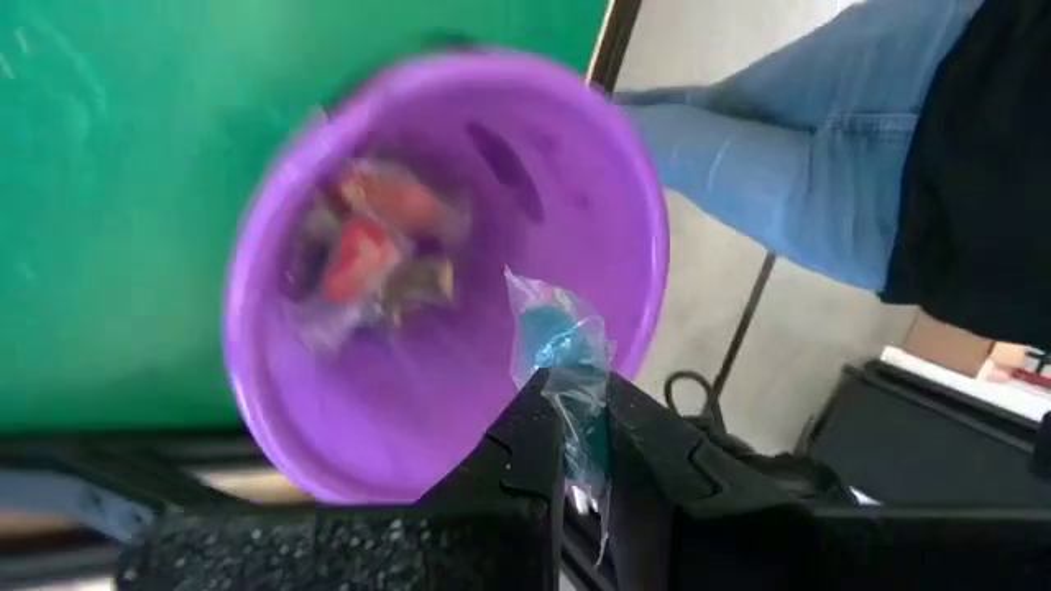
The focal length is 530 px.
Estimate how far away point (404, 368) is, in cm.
25.8
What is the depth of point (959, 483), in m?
2.148
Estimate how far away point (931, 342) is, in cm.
270.2
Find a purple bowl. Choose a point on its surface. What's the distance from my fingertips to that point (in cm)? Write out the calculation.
Where the fingertips would meet: at (579, 393), depth ≈ 11.0 cm
Purple bowl: at (281, 409), depth ≈ 16.4 cm
Forward = object depth - fingertip depth = 16.4 - 11.0 = 5.4 cm
Right of the fingertips ≈ -8.7 cm
Down from the fingertips ≈ 1.5 cm
Straight-line distance = √(forward² + right² + down²) = √(5.4² + (-8.7)² + 1.5²) = 10.3 cm
